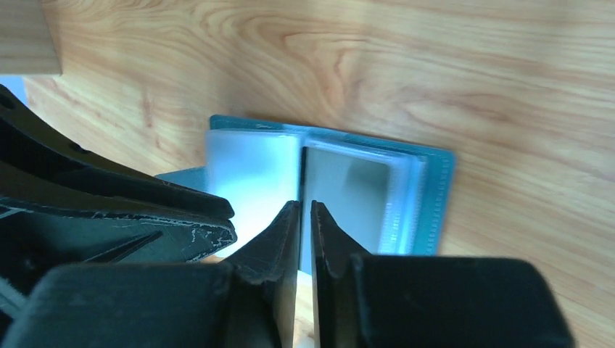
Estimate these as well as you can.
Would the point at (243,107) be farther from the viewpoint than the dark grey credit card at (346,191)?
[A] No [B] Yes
B
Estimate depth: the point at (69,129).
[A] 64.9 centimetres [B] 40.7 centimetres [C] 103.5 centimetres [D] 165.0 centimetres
B
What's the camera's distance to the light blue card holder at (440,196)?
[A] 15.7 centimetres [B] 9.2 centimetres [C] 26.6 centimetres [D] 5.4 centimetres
A
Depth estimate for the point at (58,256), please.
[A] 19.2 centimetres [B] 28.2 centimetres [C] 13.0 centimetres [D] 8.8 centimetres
C
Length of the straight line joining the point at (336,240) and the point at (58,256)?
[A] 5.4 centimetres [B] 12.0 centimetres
B
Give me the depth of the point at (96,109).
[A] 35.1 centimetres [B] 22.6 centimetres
A
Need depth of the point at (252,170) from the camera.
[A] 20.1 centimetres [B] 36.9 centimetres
A
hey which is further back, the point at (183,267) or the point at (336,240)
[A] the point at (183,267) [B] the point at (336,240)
B
